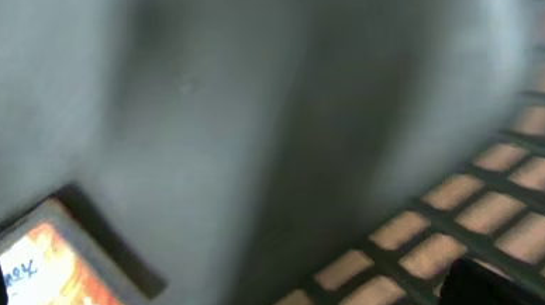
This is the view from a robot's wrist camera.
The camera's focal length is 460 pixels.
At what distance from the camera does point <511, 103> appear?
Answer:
approx. 276 mm
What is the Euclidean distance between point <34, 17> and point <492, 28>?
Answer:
approx. 236 mm
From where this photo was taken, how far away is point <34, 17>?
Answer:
approx. 174 mm
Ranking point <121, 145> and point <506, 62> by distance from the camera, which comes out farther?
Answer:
point <506, 62>
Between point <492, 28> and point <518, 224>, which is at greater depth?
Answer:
point <492, 28>
